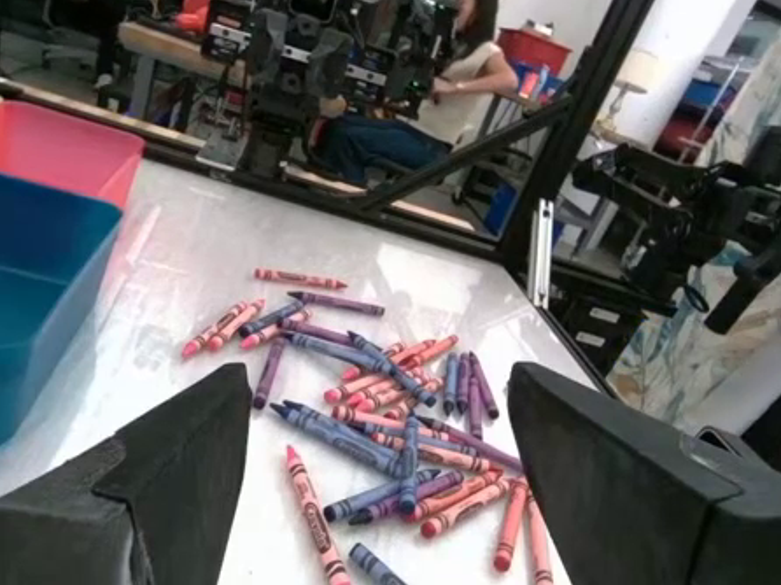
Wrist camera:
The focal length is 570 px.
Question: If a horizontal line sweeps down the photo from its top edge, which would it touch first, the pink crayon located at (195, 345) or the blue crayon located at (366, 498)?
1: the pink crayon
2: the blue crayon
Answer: 1

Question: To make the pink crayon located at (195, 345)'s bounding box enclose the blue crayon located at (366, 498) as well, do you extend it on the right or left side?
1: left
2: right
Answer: 2

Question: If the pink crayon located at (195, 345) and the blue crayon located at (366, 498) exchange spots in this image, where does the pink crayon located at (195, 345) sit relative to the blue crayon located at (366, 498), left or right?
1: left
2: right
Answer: 2

